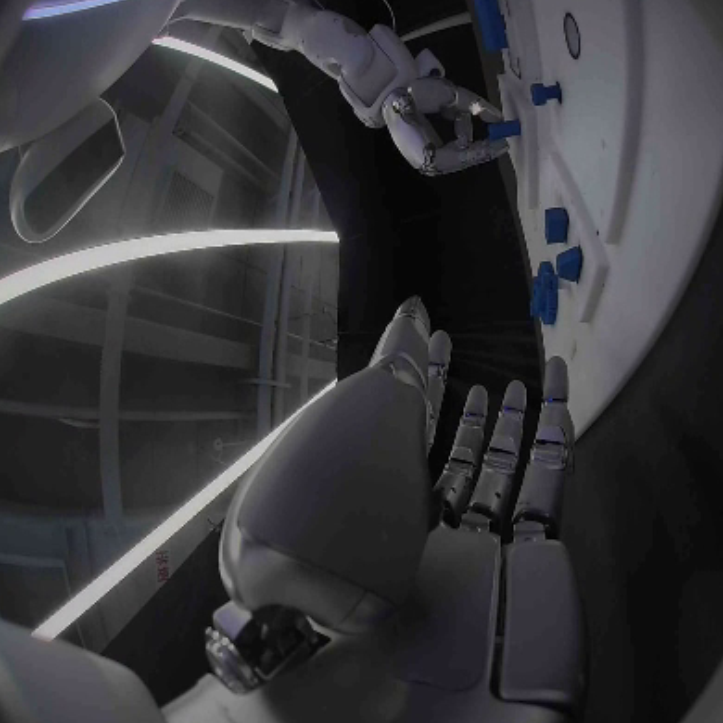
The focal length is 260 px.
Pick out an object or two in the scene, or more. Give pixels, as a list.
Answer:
- white plate [660,267]

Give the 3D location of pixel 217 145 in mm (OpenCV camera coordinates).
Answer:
(-1619, -1929, 2129)

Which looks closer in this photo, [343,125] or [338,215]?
[343,125]

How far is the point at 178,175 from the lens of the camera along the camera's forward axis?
1822 mm

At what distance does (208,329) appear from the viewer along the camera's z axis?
213.9 cm

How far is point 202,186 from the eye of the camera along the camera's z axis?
2064 mm

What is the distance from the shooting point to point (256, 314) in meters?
2.59

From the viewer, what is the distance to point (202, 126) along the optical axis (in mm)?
1915

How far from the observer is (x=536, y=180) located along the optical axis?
0.20 metres

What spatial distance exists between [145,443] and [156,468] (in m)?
0.21

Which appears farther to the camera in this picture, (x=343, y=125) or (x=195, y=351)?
(x=195, y=351)

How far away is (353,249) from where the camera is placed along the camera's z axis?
1829mm

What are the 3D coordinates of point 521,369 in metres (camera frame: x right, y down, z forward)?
(0.705, 0.031, 0.966)

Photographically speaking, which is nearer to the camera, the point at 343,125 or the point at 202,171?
the point at 343,125

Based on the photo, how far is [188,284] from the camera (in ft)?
6.34

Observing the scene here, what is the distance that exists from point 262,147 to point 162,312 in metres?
2.06

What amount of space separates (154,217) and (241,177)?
112.5cm

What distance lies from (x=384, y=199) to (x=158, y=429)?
231.1cm
